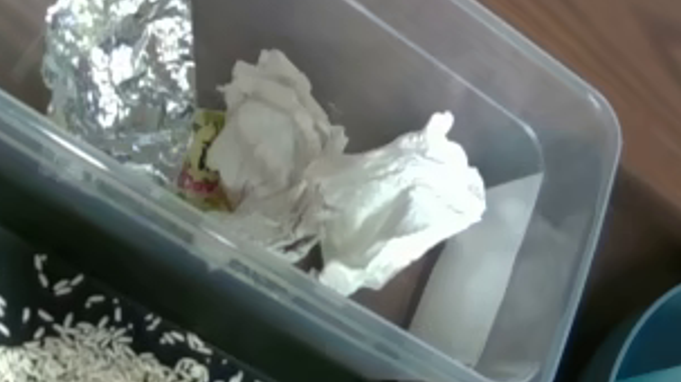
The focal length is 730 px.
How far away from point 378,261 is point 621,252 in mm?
179

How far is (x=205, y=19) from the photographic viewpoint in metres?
0.323

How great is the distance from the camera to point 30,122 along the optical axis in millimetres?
195

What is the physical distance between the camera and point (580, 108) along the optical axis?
30.1 centimetres

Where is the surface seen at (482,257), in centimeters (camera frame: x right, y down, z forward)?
(5.8, 2.9, 32.2)

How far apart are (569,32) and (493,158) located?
155 mm

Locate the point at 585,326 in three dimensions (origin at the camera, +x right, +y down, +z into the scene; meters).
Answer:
(0.124, 0.071, 0.396)

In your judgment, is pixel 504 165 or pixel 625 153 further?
pixel 625 153

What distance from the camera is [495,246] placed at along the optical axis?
1.047ft

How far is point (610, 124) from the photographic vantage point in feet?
0.981

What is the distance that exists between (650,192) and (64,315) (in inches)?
13.12

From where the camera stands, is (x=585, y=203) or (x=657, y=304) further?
(x=657, y=304)

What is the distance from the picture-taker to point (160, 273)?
0.922 feet

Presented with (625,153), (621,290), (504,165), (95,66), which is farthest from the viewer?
(625,153)

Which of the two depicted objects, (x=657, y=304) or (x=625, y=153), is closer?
(x=657, y=304)

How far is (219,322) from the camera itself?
292 mm

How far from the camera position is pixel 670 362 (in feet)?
1.327

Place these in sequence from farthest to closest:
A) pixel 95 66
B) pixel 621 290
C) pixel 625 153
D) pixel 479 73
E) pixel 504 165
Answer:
pixel 625 153 → pixel 621 290 → pixel 504 165 → pixel 479 73 → pixel 95 66

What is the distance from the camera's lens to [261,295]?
0.845 ft

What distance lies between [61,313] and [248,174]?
9.4 cm

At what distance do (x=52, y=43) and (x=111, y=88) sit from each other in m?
0.029

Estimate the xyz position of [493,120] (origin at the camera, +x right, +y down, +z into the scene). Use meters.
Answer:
(0.063, -0.029, 0.324)

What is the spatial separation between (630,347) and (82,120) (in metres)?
0.281
